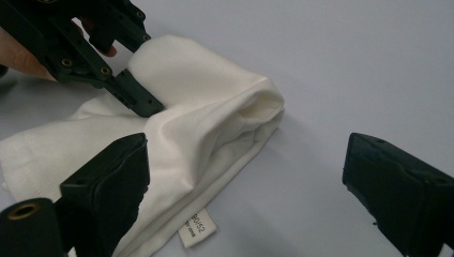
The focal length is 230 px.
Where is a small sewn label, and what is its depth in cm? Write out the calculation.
Location: (197, 227)
Edge pixels: (181, 239), (211, 219)
Apparent size = √((211 - 181)² + (239 - 219)²) = 36 px
True size ≈ 2.1 cm
Distance from the camera = focal length · true size / apparent size = 230 · 2.1 / 36 = 13.4 cm
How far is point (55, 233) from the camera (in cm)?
5.2
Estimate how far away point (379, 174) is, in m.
0.076
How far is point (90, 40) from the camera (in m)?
0.198
